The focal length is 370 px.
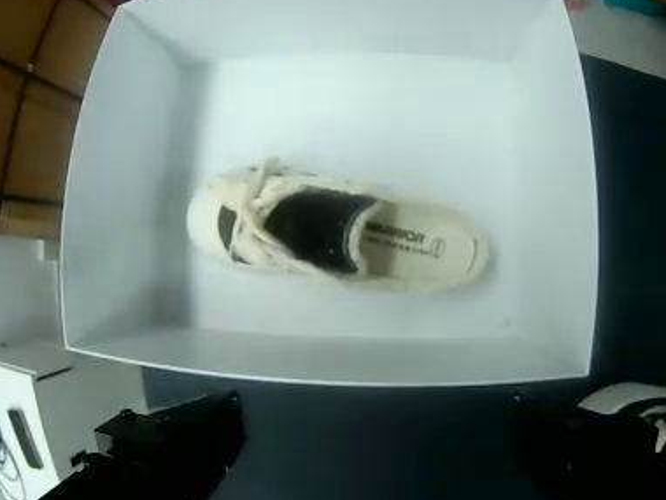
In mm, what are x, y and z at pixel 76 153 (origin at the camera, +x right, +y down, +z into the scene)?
(-203, -77, 233)

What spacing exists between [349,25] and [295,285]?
0.830 feet

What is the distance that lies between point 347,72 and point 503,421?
15.51 inches

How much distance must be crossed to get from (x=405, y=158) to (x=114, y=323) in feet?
1.021

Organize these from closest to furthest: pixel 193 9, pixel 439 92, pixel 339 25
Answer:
1. pixel 193 9
2. pixel 339 25
3. pixel 439 92

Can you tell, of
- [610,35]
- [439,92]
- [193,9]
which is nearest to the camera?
[193,9]

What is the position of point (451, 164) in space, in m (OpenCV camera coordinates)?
(0.112, -0.084, 0.338)

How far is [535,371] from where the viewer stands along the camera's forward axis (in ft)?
0.683

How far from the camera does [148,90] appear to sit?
31.8cm

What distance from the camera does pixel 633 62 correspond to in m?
0.965

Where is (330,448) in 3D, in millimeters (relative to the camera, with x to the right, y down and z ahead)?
(-7, 200, 339)

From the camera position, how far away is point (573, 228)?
215 mm

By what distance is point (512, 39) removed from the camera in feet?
0.930

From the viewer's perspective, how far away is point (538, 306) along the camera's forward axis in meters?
0.271

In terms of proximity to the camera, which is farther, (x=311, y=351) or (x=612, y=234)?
(x=612, y=234)

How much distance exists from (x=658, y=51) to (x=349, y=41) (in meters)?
1.629

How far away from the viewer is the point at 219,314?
0.355 m

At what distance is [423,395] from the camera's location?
13.02 inches

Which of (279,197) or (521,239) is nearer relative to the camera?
(279,197)

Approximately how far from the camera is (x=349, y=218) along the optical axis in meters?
0.269

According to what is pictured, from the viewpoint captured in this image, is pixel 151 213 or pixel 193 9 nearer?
pixel 193 9

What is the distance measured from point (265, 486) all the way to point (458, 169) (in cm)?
39.2

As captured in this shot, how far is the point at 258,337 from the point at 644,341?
0.422 metres
